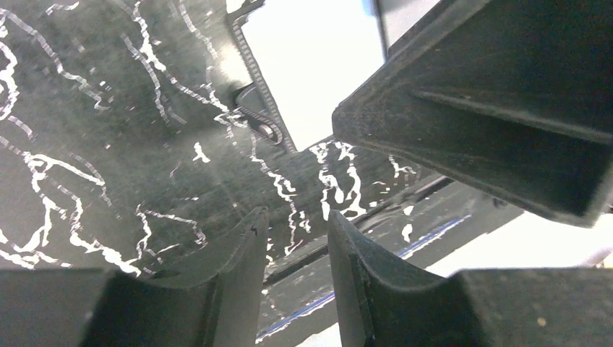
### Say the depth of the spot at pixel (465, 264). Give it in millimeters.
around 434 millimeters

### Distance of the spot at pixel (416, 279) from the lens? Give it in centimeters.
around 6.6 centimeters

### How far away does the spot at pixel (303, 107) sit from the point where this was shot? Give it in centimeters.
around 21.8 centimeters

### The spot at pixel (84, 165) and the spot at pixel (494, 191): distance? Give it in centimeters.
around 21.0 centimeters

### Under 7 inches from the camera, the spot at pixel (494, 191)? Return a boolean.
true

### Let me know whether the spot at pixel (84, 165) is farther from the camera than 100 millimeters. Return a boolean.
true

